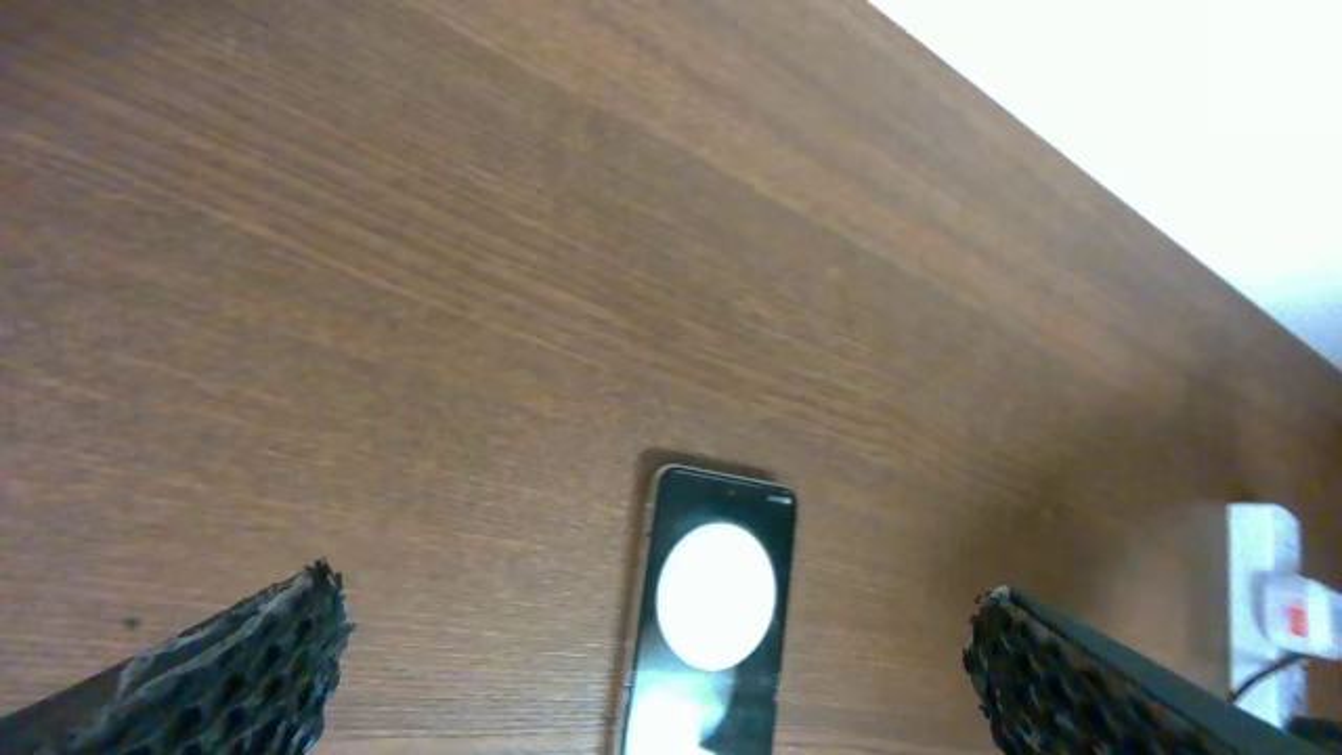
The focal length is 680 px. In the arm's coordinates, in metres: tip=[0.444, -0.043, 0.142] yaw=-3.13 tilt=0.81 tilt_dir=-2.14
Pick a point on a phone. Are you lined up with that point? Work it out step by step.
Phone: at (709, 600)
Where the gripper would land, going straight down: (437, 557)
Error right in the image ≈ 0.104 m
Error up in the image ≈ -0.019 m
Image right, in the arm's axes = (cos(yaw), sin(yaw)) = (cos(-3.13), sin(-3.13)) = (-1.000, -0.012)
Image up, in the arm's axes = (-sin(yaw), cos(yaw)) = (0.012, -1.000)
Move = error right × image right + error up × image up = 0.104 × (-1.000, -0.012) + (-0.019) × (0.012, -1.000) = (-0.104, 0.018) m
Goal = tip + move = (0.444, -0.043) + (-0.104, 0.018) = (0.340, -0.025) m
Length of the move = √((-0.104)² + 0.018²) = 0.106 m
Lined up (within 0.02 m)? 0.106 ≥ 0.02, so no
